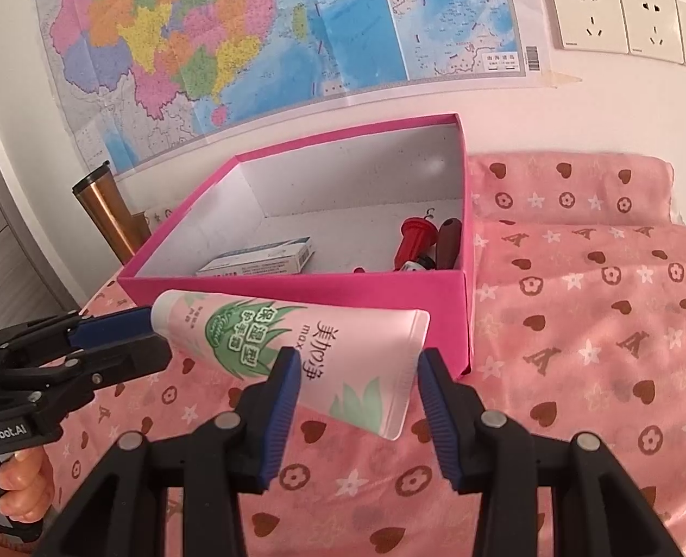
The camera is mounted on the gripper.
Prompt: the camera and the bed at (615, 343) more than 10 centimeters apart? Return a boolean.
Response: true

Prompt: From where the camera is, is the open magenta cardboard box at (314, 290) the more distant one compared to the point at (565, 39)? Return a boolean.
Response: false

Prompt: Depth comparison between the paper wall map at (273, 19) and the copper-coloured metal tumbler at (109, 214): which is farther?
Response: the copper-coloured metal tumbler

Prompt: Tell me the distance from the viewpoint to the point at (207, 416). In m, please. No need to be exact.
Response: 0.25 meters

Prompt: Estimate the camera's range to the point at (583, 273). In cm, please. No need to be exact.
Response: 23 centimeters

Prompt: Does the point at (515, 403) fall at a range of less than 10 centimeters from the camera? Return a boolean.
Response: false

